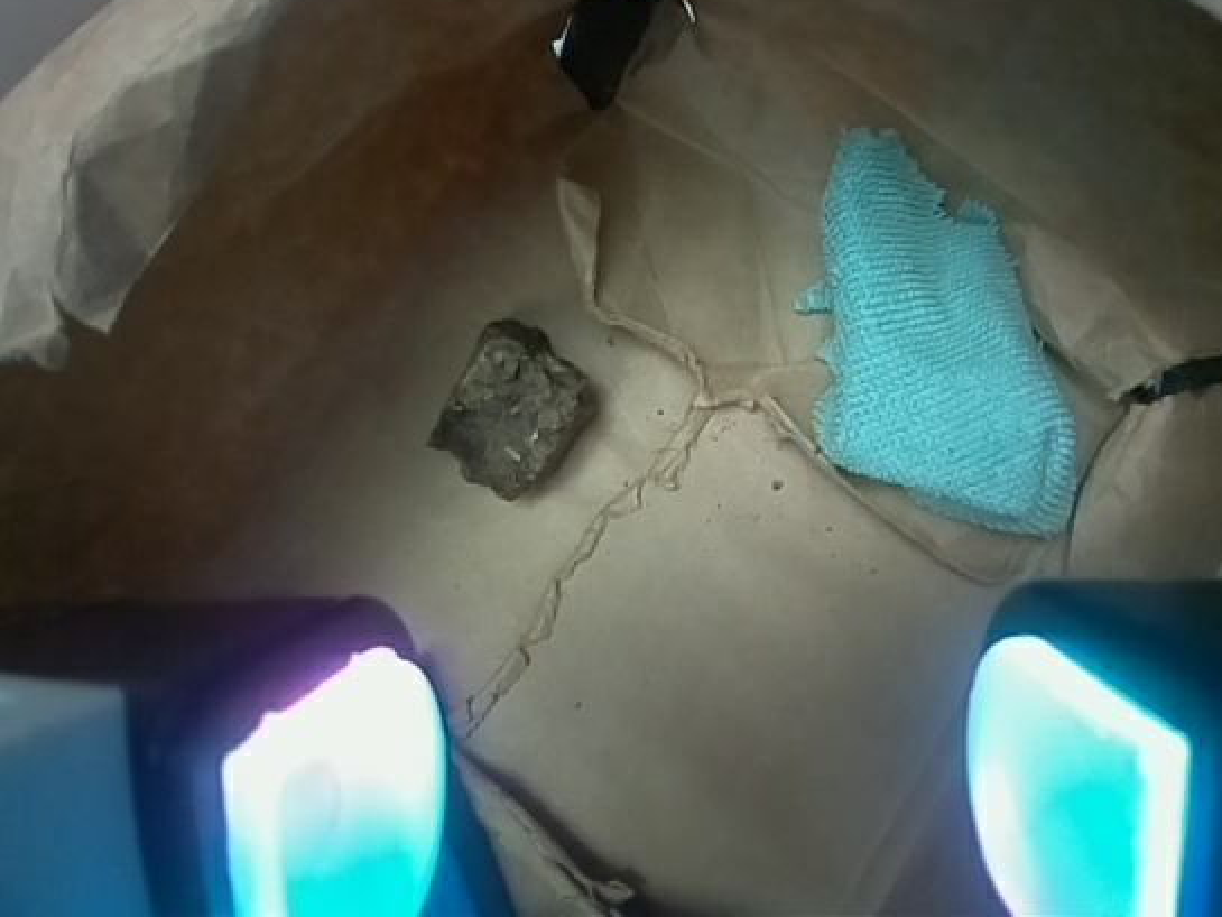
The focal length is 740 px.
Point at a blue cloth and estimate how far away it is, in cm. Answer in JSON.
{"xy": [938, 337], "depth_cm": 16.3}
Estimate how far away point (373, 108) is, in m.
0.137
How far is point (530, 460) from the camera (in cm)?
16.9
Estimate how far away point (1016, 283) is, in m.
0.181
